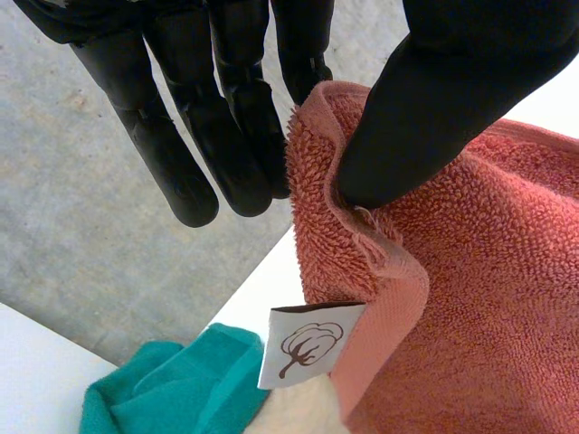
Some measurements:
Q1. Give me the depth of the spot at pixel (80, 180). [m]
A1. 0.56

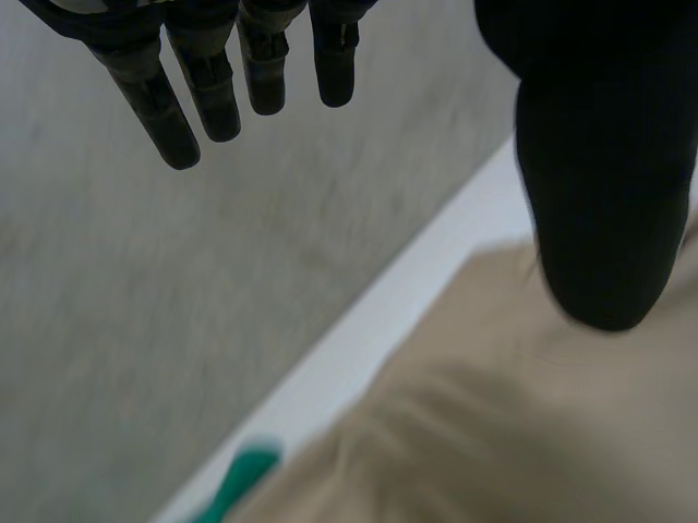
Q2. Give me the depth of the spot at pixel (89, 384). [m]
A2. 0.58

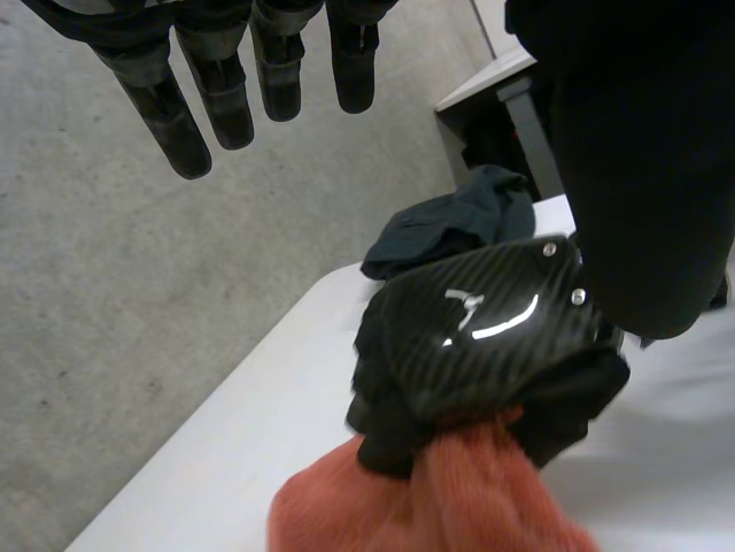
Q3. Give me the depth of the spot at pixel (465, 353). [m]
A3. 0.20

